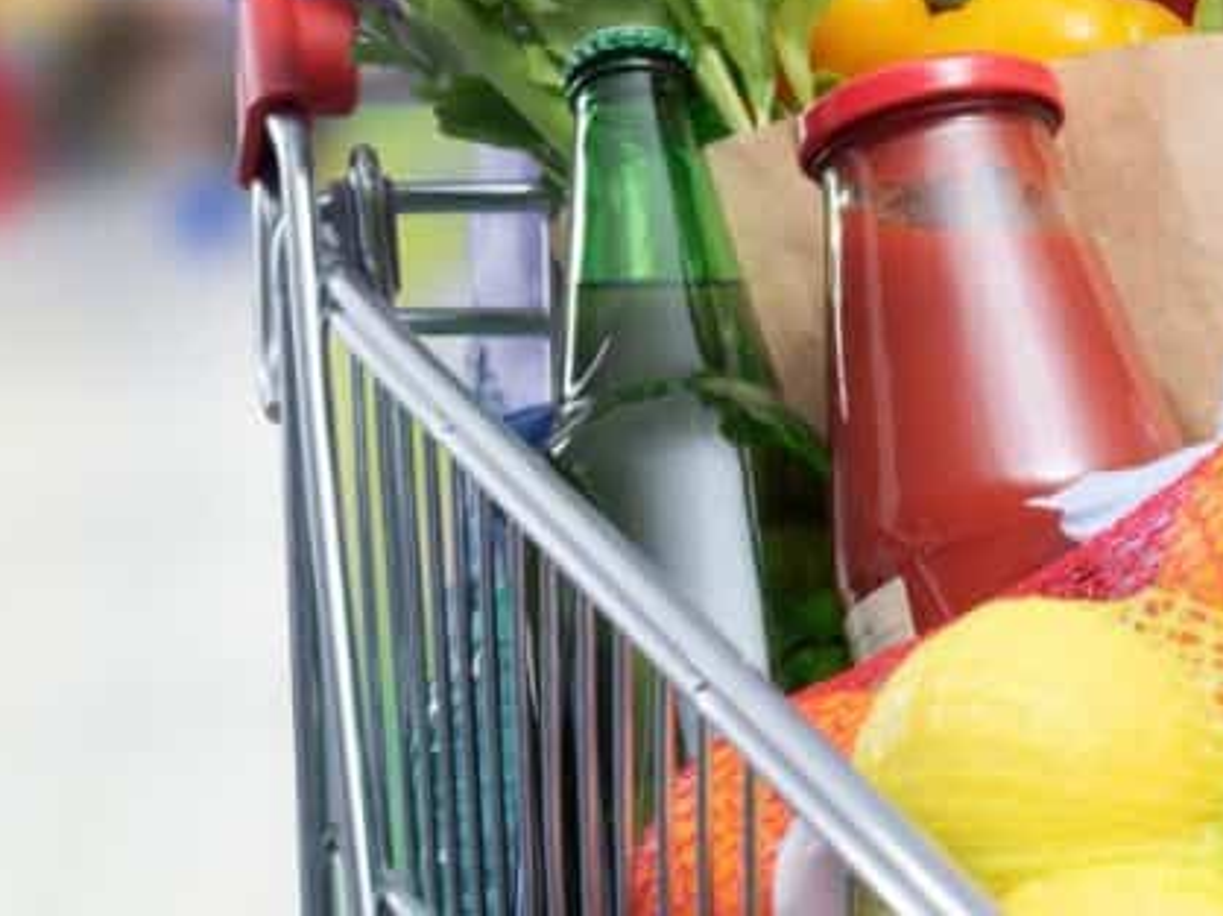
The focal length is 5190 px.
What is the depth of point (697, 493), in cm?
110.2
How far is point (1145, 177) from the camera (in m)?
1.125
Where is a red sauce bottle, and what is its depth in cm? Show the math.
Pixel: (961, 340)
Opposite edges: (955, 57), (966, 610)
Size in the image = sqrt((966 - 955)**2 + (610 - 57)**2) = 553 px
True size ~ 11.4 cm
Distance = focal length * true size / size in the image = 5190 * 11.4 / 553 = 107.0 cm
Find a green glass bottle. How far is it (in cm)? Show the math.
Pixel: (683, 373)
Opposite edges: (592, 36), (779, 683)
Size in the image = sqrt((779 - 592)**2 + (683 - 36)**2) = 673 px
True size ~ 14.4 cm
Distance = focal length * true size / size in the image = 5190 * 14.4 / 673 = 111.0 cm
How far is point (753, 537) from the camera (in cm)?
110.9
